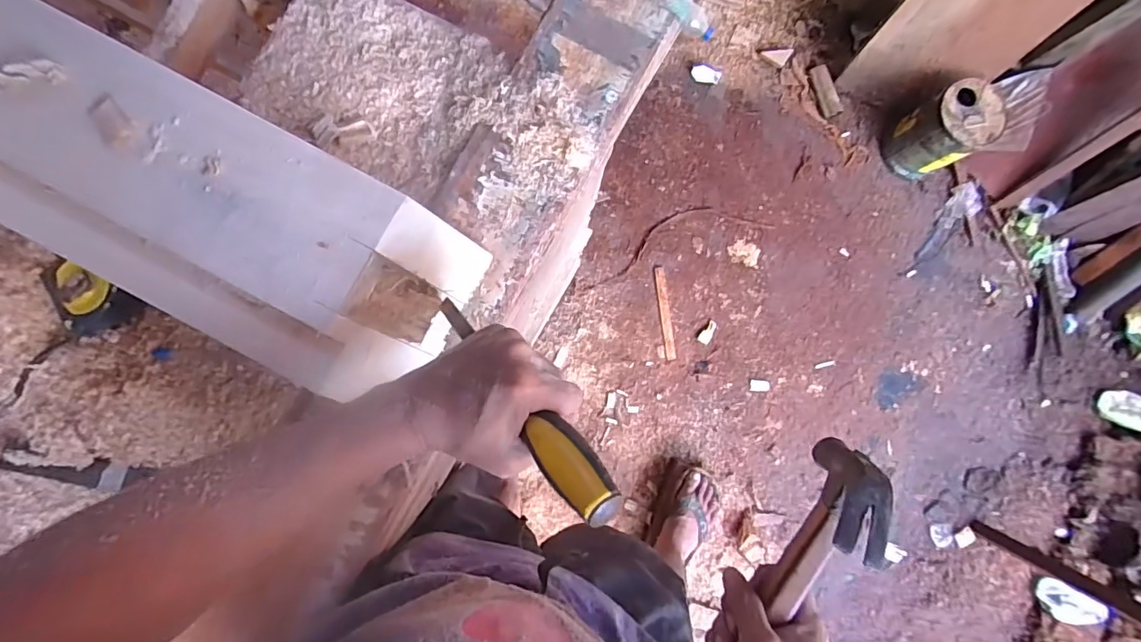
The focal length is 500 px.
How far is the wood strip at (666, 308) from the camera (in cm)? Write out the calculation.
Endpoints: (657, 266), (671, 361)
Actual span ≈ 24.9 cm
Apparent span = √((671 − 657)² + (361 − 266)²) = 96 px
Distance from the camera = focal length × actual span / apparent span = 500 × 24.9 / 96 = 129.7 cm
